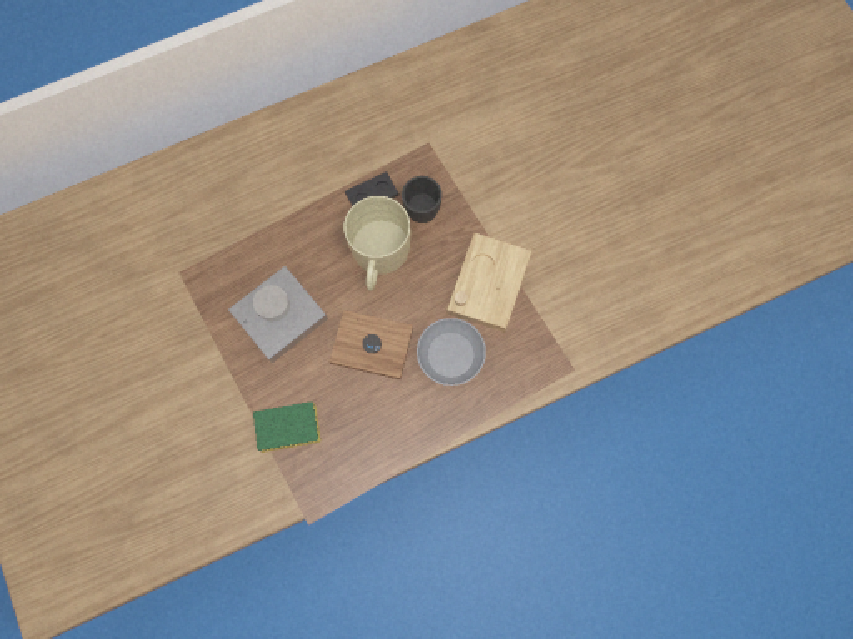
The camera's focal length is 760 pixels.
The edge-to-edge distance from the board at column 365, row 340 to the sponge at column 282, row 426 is 6.5 centimeters.
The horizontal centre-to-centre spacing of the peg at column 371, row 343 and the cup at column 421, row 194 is 23.7 centimeters.
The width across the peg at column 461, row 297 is 1.9 centimeters.
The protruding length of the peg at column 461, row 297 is 1.5 centimeters.
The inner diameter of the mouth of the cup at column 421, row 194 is 5.5 centimeters.
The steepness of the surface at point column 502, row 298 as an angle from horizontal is 1 degree.
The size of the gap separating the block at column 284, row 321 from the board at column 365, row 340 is 2.1 centimeters.
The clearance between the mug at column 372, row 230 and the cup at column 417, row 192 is 1.3 centimeters.
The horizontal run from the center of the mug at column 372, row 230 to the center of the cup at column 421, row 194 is 9.2 centimeters.
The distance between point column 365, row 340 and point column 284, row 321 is 12.5 centimeters.
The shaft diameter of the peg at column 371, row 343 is 2.8 centimeters.
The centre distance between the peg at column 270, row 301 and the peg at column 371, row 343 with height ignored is 15.9 centimeters.
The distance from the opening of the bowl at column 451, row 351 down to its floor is 2.2 centimeters.
